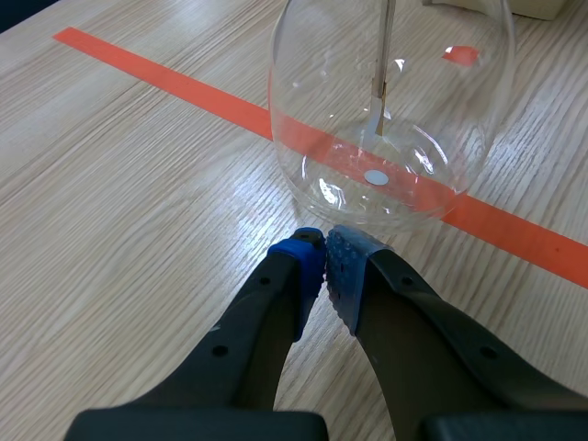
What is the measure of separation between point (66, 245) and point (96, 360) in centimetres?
7.0

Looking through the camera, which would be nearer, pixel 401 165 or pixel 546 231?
pixel 546 231

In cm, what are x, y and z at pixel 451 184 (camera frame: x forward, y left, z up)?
(17.6, -7.6, 2.1)

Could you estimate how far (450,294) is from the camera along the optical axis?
5.80 inches

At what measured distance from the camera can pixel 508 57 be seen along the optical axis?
0.730ft

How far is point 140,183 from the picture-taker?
0.674 ft

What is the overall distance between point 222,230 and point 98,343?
7.4 cm

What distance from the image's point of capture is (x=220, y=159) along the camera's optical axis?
0.207 meters

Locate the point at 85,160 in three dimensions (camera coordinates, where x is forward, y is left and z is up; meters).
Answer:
(0.223, 0.131, 0.042)

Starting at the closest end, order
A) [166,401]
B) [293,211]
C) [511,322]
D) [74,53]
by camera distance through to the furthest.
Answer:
[166,401]
[511,322]
[293,211]
[74,53]

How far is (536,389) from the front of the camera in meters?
0.059

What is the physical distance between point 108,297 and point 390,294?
137mm

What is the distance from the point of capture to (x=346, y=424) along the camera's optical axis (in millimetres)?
127

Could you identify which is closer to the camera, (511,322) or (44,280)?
(511,322)

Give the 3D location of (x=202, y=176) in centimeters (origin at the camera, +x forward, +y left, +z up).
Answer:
(20.2, 5.3, 2.9)

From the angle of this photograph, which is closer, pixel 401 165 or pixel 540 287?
pixel 540 287

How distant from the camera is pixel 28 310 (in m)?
0.170

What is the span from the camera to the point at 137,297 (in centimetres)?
16.7

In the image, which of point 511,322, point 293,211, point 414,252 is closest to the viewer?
point 511,322

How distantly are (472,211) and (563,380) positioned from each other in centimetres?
7.5

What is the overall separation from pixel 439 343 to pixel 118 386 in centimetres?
13.2

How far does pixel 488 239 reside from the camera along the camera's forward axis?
15.8cm

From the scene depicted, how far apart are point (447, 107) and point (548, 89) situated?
58 millimetres
